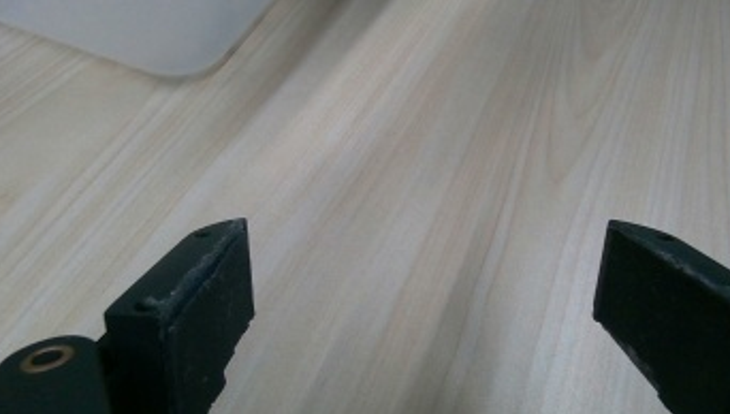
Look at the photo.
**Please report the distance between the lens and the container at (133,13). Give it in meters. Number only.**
0.165

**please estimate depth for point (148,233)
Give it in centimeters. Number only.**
15.8

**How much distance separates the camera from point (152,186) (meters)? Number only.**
0.168

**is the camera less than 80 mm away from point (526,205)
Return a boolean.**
false

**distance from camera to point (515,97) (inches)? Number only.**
8.0

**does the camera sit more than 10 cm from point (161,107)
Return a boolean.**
true

